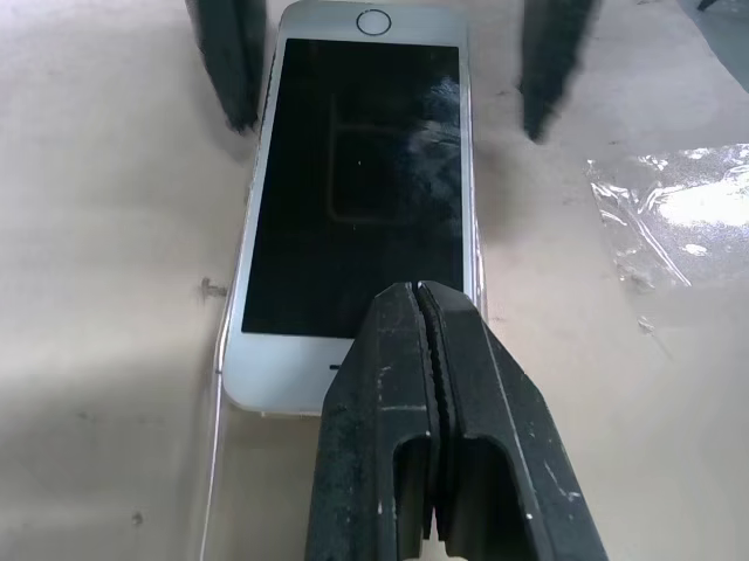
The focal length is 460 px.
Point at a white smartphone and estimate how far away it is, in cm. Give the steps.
Pixel: (359, 209)
Opposite edges: (251, 190), (475, 234)
Size in pixels = √((475 − 251)² + (234 − 190)²) = 228 px
Real size ≈ 5.5 cm
Distance = focal length × real size ÷ size in pixels = 460 × 5.5 ÷ 228 = 11.1 cm
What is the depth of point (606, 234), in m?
0.12
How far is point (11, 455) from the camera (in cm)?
8.8
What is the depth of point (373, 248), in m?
0.11
